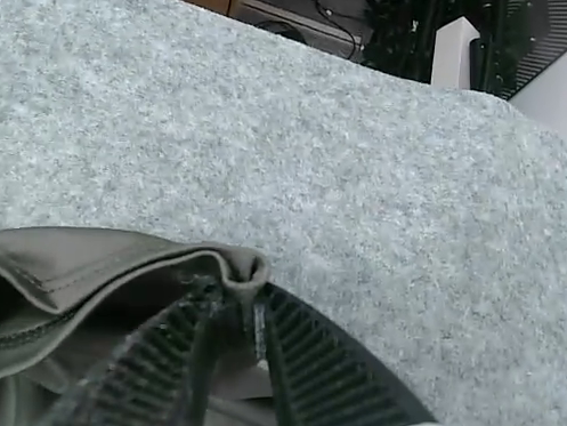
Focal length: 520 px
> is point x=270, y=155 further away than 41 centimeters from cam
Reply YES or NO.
NO
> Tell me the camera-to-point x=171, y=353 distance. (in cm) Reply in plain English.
Its depth is about 10.0 centimeters.
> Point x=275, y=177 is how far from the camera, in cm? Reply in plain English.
Point x=275, y=177 sits about 22.0 centimeters away.
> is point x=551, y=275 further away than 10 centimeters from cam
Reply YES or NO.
YES
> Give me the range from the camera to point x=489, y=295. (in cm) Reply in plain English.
22.0 centimeters, roughly.
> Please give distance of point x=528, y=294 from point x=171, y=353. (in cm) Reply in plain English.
roughly 17.6 centimeters
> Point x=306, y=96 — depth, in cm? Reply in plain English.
About 23.7 centimeters.
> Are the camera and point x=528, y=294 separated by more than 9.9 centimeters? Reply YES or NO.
YES
